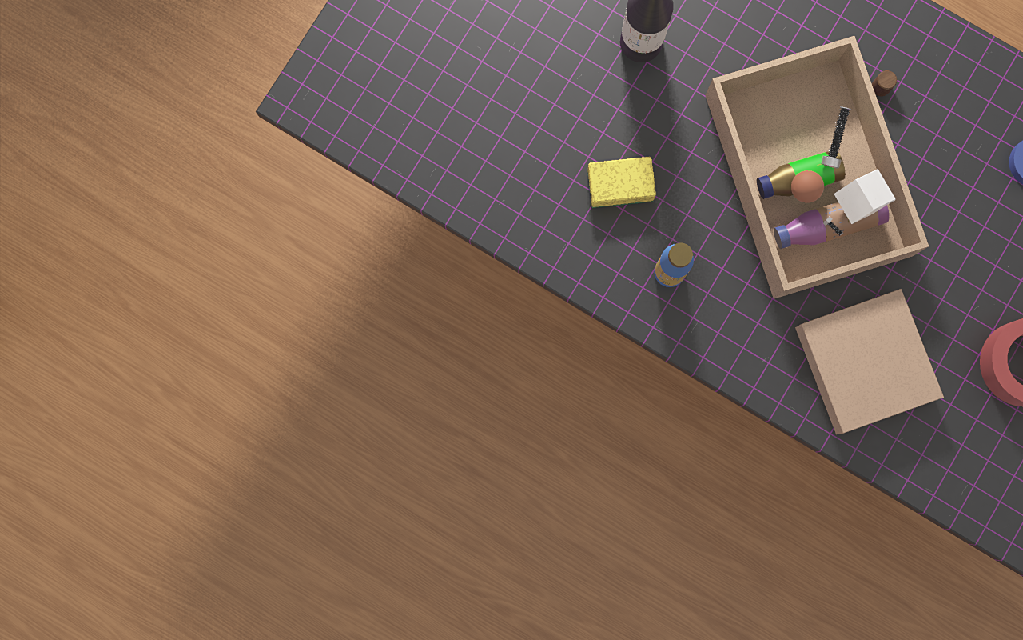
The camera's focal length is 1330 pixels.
1. Which has the larger distance to the camera, the surface at x=82, y=82 or the cylinder seen at x=884, y=82?
(1) the surface at x=82, y=82
(2) the cylinder seen at x=884, y=82
(1) the surface at x=82, y=82
2. I want to know how far the surface at x=133, y=441 is from the camera.
(1) 5.0 m
(2) 1.2 m
(3) 10.2 m
(4) 2.4 m
(4) 2.4 m
3. Camera-to-bottle seen at x=674, y=265 range?
(1) 1.7 m
(2) 3.7 m
(1) 1.7 m
4. Between the box seen at x=869, y=362 and the surface at x=607, y=454, what's the distance?
(1) 0.7 m
(2) 0.5 m
(3) 1.1 m
(1) 0.7 m
5. What distance separates the surface at x=854, y=226 from the camera?
(1) 0.9 m
(2) 1.8 m
(2) 1.8 m
